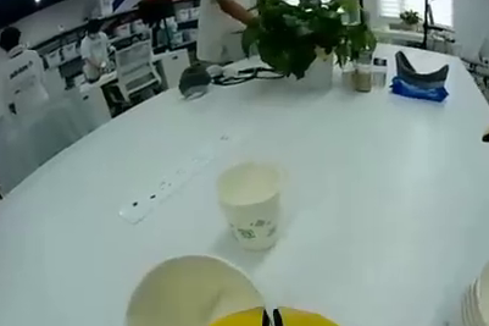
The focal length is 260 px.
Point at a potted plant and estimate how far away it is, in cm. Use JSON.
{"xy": [295, 39], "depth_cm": 58.2}
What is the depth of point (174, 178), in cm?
44.2
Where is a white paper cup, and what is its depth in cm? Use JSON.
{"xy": [250, 186], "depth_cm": 26.4}
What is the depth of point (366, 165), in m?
0.41
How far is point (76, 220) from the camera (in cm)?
38.3
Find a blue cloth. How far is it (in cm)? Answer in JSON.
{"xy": [401, 88], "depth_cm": 64.4}
